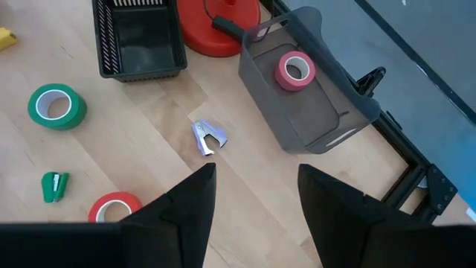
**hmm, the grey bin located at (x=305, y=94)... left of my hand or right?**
Right

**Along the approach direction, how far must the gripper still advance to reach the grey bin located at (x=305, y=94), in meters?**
0.320 m

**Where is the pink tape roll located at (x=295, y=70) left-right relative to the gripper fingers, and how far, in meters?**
Right by 0.089 m

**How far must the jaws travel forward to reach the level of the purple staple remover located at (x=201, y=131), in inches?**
9.5 in

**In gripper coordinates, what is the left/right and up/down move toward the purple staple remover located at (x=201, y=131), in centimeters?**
Left by 6.4 cm, down by 6.9 cm

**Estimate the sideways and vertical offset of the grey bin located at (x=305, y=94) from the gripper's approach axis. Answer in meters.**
Right by 0.106 m, down by 0.029 m

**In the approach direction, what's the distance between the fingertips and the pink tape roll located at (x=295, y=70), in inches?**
12.9 in

